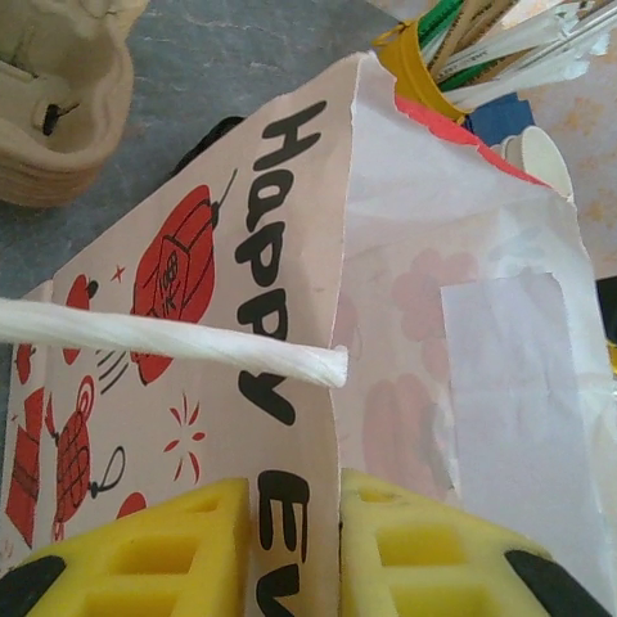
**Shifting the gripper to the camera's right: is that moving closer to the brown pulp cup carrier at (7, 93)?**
no

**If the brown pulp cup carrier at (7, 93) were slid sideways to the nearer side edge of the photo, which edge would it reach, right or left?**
left

